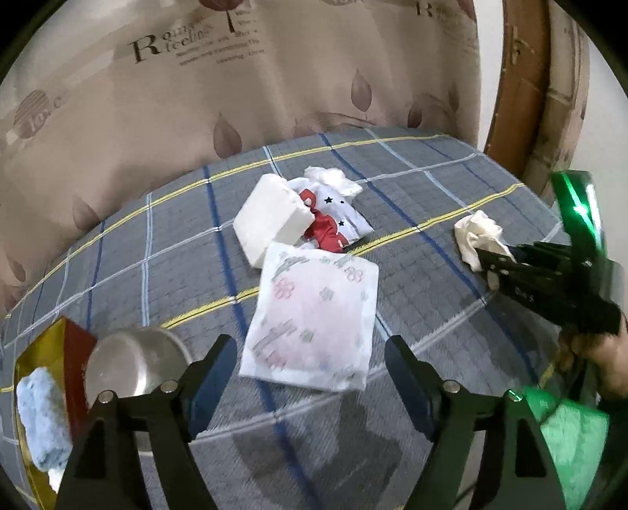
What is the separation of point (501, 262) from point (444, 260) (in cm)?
6.4

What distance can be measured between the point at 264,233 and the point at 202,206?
0.515 feet

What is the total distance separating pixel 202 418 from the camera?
0.067 meters

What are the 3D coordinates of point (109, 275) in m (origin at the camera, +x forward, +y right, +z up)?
(0.245, -0.274, -0.007)

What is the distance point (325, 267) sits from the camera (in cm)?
16.9

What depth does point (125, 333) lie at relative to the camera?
15.2cm

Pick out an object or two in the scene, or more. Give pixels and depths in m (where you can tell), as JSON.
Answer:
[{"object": "light blue towel", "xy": [42, 424]}, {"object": "steel bowl", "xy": [129, 369], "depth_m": 0.132}, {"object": "white wad", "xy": [333, 179], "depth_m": 0.264}, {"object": "flowered white packet", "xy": [314, 318], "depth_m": 0.158}, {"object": "green box", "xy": [569, 432]}, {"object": "gold tray", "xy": [42, 353]}]

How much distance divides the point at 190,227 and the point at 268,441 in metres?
0.260

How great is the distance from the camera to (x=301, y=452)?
131 mm

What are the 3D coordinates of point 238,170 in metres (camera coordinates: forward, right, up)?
(0.340, -0.110, 0.156)

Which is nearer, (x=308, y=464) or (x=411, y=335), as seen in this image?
(x=308, y=464)

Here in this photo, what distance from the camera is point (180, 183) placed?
0.328m

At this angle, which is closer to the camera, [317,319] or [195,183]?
[317,319]

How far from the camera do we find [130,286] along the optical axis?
232 mm

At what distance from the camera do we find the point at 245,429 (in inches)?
5.60

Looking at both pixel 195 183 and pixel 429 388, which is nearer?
pixel 429 388

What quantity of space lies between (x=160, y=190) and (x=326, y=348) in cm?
35.6

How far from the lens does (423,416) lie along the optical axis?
64 mm
